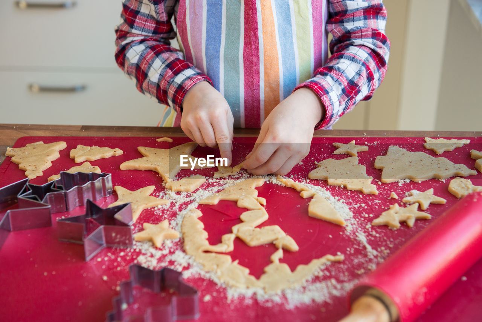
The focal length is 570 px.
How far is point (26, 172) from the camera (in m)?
0.746
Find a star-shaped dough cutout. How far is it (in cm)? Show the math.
Pixel: (161, 160)
Opposite edges: (120, 168), (196, 146)
Size in the image = √((196 − 120)² + (168 − 146)²) = 79 px
Actual size ≈ 10.7 cm
Distance = focal length × actual size / size in the image = 570 × 10.7 / 79 = 77.2 cm
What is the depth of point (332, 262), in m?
0.586
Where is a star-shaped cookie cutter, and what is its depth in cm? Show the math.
Pixel: (98, 228)
Opposite edges: (58, 233), (131, 223)
Size in the image = √((131 − 58)² + (233 − 223)²) = 74 px
Actual size ≈ 7.8 cm
Distance = focal length × actual size / size in the image = 570 × 7.8 / 74 = 60.1 cm
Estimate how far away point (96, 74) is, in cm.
145.2
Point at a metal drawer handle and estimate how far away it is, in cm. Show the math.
Pixel: (56, 88)
Opposite edges: (28, 88), (86, 89)
Size in the image = √((86 − 28)² + (89 − 88)²) = 58 px
Actual size ≈ 14.5 cm
Distance = focal length × actual size / size in the image = 570 × 14.5 / 58 = 142.5 cm
